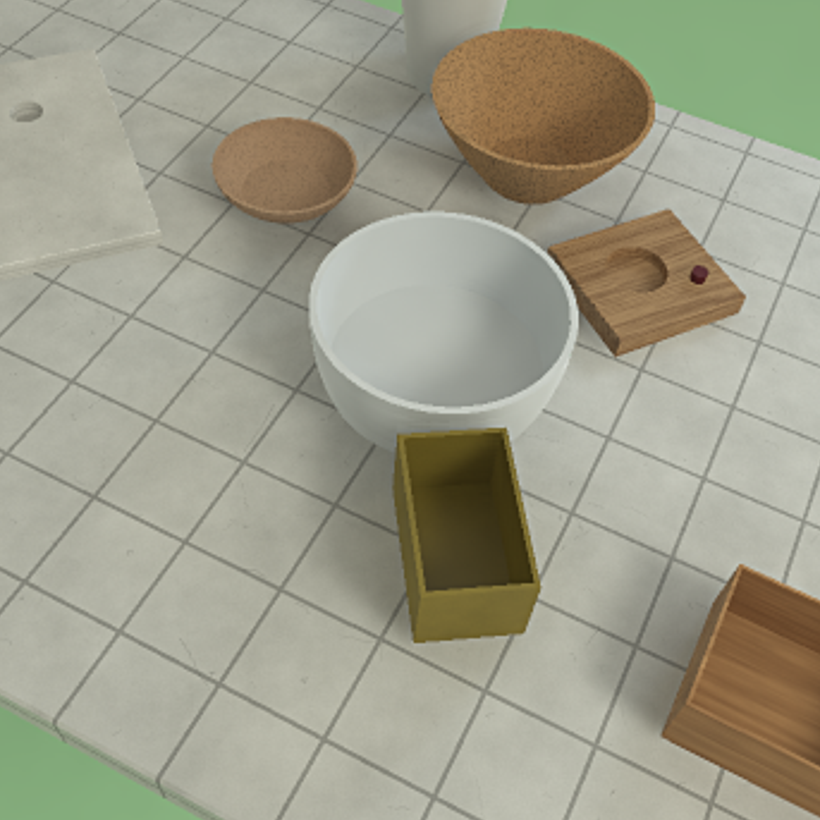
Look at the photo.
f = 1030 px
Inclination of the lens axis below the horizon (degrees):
53
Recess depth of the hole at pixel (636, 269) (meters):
0.009
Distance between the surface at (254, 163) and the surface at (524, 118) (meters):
0.189
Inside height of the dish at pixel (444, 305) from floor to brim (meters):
0.050
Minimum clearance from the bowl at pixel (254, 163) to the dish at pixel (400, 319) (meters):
0.054
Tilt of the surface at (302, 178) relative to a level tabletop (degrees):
1
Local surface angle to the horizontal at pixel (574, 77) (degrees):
59
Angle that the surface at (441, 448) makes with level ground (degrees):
89
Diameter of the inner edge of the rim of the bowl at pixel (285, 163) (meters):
0.087
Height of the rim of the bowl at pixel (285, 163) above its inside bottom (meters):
0.021
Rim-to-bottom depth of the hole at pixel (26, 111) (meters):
0.010
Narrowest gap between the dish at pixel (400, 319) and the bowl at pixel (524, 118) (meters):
0.043
